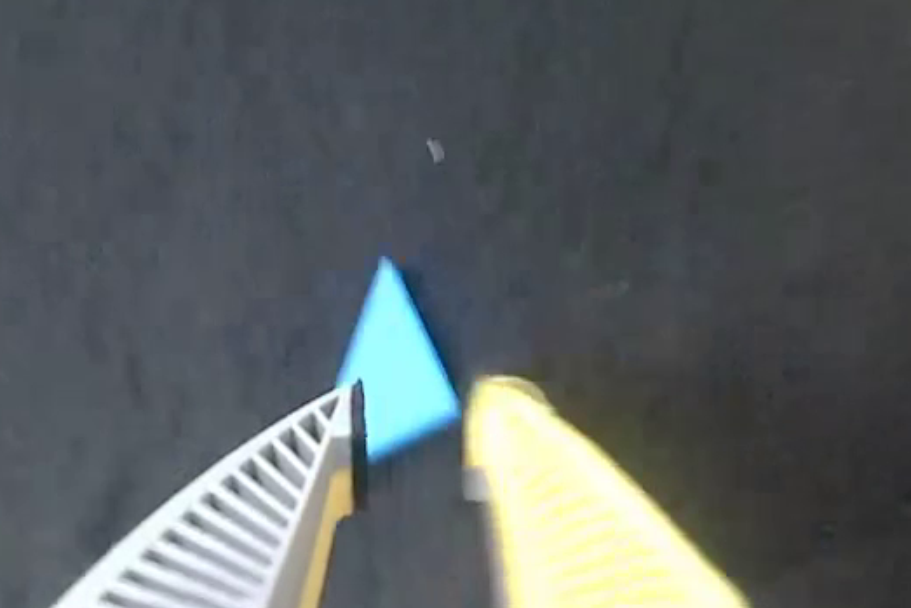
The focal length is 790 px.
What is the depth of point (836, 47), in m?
0.155
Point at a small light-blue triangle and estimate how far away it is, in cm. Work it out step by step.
Location: (392, 354)
Edges: (338, 377), (431, 338)
Size in pixels = sqrt((431 - 338)^2 + (377 - 338)^2) = 101 px
True size: about 2.1 cm
Distance = focal length * true size / size in pixels = 790 * 2.1 / 101 = 16.4 cm
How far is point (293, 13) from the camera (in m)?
0.192
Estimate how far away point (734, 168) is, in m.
0.154
